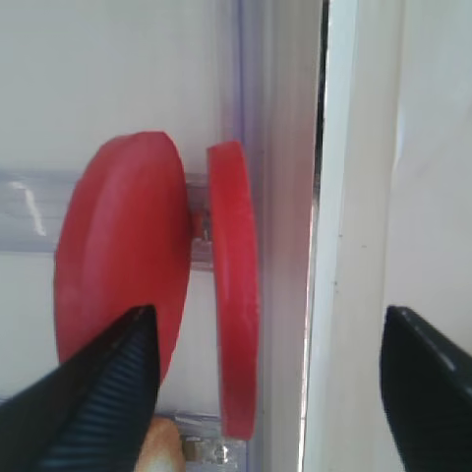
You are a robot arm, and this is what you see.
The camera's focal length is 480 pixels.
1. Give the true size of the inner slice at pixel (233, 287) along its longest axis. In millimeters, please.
roughly 77 millimeters
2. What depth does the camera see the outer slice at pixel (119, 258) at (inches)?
roughly 4.5 inches
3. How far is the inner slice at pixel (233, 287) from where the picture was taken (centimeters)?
roughly 10.1 centimeters
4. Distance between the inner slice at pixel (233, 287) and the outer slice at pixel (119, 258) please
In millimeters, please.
roughly 31 millimeters
